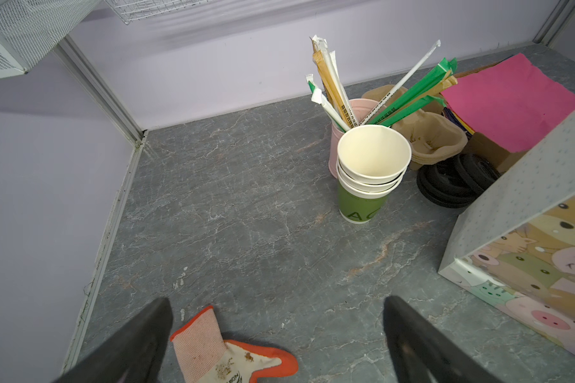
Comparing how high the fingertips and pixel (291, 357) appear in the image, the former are higher.
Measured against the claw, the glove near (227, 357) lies left.
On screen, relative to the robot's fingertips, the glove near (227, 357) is lower.
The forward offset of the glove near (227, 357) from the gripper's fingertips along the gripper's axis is 9.6 cm.
